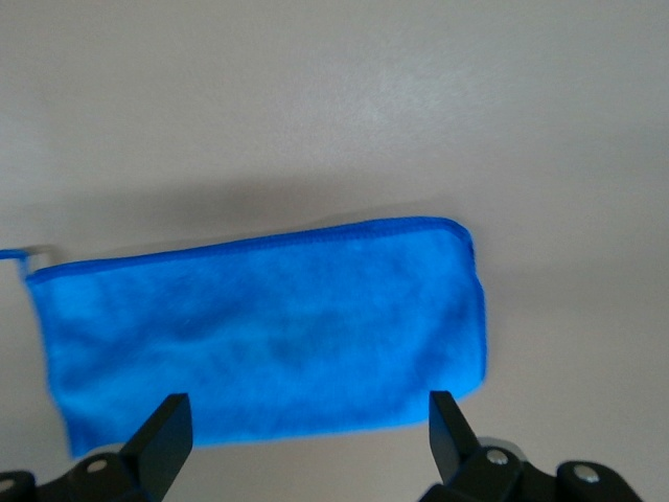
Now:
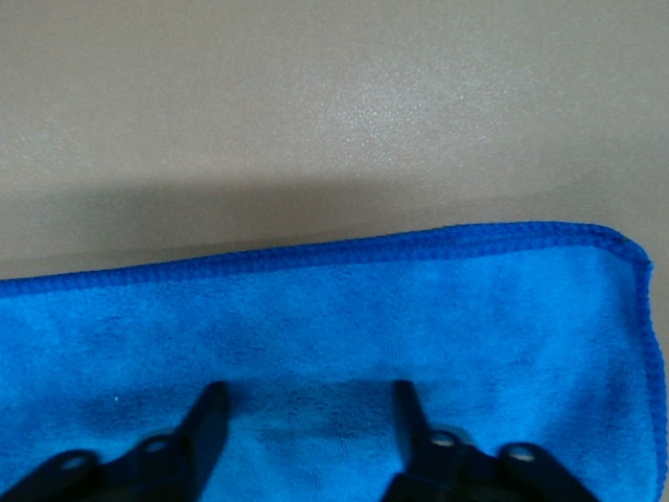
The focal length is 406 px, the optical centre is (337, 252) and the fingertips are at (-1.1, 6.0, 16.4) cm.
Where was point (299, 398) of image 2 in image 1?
[288, 319]
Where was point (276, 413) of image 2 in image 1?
[276, 328]
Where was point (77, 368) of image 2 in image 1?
[166, 305]
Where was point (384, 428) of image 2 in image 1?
[337, 335]
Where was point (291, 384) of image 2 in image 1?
[284, 311]
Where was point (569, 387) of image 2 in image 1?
[439, 307]
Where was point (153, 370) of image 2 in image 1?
[207, 305]
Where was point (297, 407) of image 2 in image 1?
[287, 324]
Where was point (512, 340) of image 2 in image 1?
[405, 282]
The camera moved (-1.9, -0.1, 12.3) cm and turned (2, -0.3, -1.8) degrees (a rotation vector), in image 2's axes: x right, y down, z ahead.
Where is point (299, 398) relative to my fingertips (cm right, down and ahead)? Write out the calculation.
Match in image 1: (288, 319)
Lens distortion: small
With the camera's turn undone = (288, 319) rotated by (-2, 0.3, 1.8) degrees = (288, 332)
Disparity in y = 332 - 398 = -66 px
Pixels from centre = 332 - 252 = 80 px
Depth = (focal length * move down - pixels from centre * move ahead) / disparity = (406 * (-0.1) - 80 * 12.3) / (-66) = (-40.6 - 984) / (-66) = -1024.6 / (-66) = 15.5 cm
Right of the camera = (x - centre x) * depth / focal length = (299 - 337) * 15.5 / 406 = -1.5 cm
Down from the camera = (y - centre y) * depth / focal length = (398 - 252) * 15.5 / 406 = 5.6 cm
Offset = (right, down, depth) - fingertips = (-1.5, 5.6, 15.5) - (-1.1, 6.0, 16.4) = (-0.4, -0.4, -0.9) cm
Between the fingers? yes
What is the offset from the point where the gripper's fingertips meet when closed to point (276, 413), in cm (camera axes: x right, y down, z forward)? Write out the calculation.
Match in image 1: (276, 328)
Lens distortion: small
With the camera's turn undone = (276, 328) rotated by (-2, 0.3, 1.8) degrees = (275, 341)
Disparity in y = 341 - 413 = -72 px
Pixels from centre = 341 - 252 = 89 px
Depth = (focal length * move down - pixels from centre * move ahead) / disparity = (406 * (-0.1) - 89 * 12.3) / (-72) = (-40.6 - 1094.7) / (-72) = -1135.3 / (-72) = 15.8 cm
Right of the camera = (x - centre x) * depth / focal length = (276 - 337) * 15.8 / 406 = -2.4 cm
Down from the camera = (y - centre y) * depth / focal length = (413 - 252) * 15.8 / 406 = 6.3 cm
Offset = (right, down, depth) - fingertips = (-2.4, 6.3, 15.8) - (-1.1, 6.0, 16.4) = (-1.3, 0.3, -0.6) cm
Between the fingers? yes
